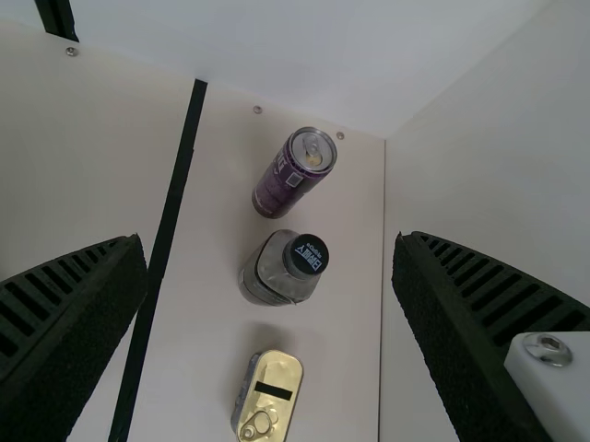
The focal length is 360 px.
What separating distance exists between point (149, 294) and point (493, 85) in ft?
1.524

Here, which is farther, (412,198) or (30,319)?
(412,198)

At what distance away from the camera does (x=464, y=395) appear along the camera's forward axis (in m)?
0.070

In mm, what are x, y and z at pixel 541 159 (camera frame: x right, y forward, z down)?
(230, 335, -57)

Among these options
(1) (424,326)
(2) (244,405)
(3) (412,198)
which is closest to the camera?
(1) (424,326)

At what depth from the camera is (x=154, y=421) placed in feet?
1.255

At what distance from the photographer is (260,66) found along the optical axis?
0.497 metres

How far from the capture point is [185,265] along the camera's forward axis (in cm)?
44.2

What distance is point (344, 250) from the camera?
0.526m

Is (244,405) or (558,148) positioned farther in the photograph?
(244,405)

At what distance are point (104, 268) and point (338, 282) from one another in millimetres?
437

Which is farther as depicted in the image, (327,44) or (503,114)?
(327,44)

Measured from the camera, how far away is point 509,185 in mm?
363

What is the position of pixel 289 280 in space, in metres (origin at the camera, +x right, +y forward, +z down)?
(-0.006, 0.339, 0.056)

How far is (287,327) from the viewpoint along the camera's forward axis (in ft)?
1.521

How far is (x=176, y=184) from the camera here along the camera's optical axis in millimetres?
468

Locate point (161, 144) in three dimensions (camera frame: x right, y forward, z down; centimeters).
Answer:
(-17.7, 47.8, -10.1)

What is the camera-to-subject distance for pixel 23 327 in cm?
7.2

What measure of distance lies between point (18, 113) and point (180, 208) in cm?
21.8

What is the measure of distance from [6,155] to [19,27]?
0.181m

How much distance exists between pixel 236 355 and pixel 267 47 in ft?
1.274

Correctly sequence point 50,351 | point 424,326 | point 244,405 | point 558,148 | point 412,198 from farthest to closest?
1. point 412,198
2. point 244,405
3. point 558,148
4. point 424,326
5. point 50,351

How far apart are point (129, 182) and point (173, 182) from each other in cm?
5.3
